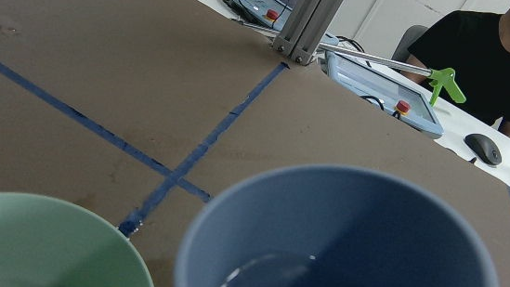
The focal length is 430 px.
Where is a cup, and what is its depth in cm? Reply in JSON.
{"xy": [331, 241], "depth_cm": 22.8}
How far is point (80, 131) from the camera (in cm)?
33.2
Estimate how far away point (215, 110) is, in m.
0.454
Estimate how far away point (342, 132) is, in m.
0.557
